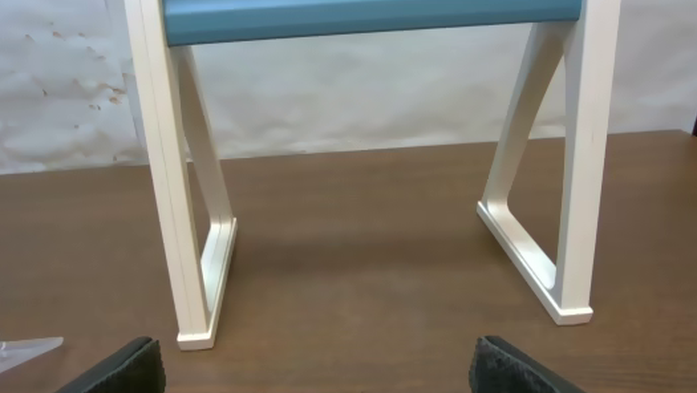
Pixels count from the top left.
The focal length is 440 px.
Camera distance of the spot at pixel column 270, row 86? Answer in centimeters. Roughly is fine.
57 cm.
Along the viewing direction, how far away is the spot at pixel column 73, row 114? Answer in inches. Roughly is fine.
22 in.
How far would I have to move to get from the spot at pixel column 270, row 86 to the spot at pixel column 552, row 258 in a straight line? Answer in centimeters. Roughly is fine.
39 cm.
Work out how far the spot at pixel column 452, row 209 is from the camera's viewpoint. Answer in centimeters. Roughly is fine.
48 cm.
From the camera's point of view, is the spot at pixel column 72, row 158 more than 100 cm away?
Nope.
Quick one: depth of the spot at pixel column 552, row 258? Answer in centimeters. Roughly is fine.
40 cm.
